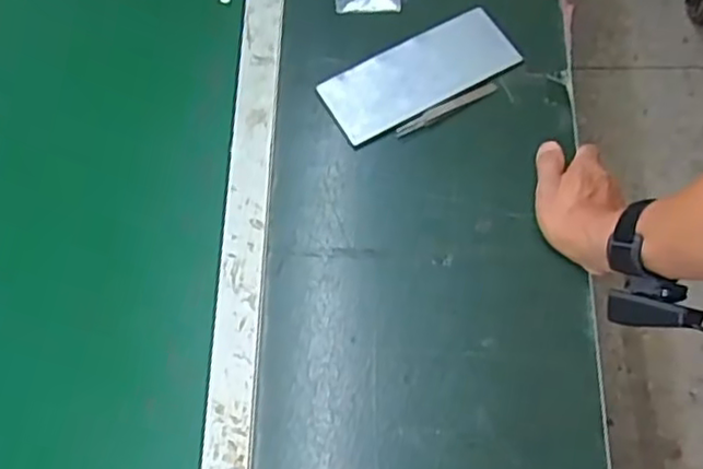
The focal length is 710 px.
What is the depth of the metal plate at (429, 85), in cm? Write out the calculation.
Opposite edges: (333, 118), (504, 34)
Physical size: about 19.6 cm
Apparent size = sqrt((504 - 333)^2 + (118 - 34)^2) = 191 px
Depth = focal length * physical size / apparent size = 710 * 19.6 / 191 = 72.9 cm
